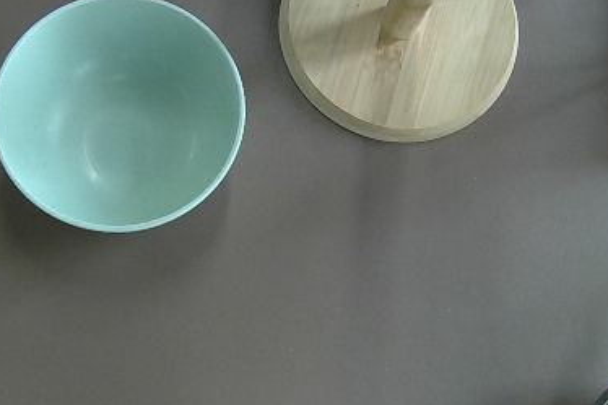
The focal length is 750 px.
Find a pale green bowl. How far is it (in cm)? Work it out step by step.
Position in the image: (121, 100)
Endpoints: (31, 200), (204, 26)
Size in pixels = sqrt((204 - 31)^2 + (200 - 26)^2) = 245 px
Real size: about 13.3 cm
Distance = focal length * real size / size in pixels = 750 * 13.3 / 245 = 40.7 cm
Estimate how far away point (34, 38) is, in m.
0.408
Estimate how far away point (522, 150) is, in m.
0.465
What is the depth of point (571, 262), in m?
0.451
